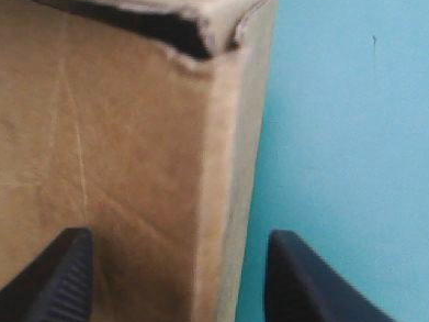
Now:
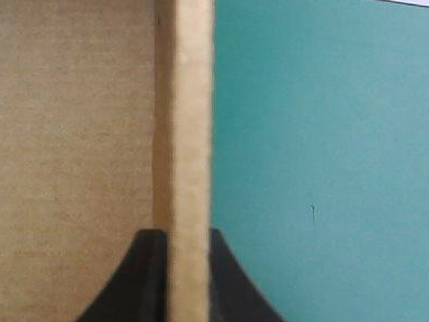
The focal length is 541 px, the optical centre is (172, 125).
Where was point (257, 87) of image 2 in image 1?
out of view
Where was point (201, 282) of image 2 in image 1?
moved
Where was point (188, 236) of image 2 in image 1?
moved
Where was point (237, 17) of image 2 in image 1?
out of view
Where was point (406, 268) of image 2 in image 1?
out of view
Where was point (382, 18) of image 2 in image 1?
out of view
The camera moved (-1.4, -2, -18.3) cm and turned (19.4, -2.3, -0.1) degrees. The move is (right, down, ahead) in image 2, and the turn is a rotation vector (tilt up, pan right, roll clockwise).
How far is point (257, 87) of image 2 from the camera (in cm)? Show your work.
Match in image 1: out of view, so can't triangulate
Estimated depth ≈ 48.7 cm
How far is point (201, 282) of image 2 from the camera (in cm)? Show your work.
Match in image 1: it moved, so can't triangulate
Estimated depth ≈ 8.0 cm
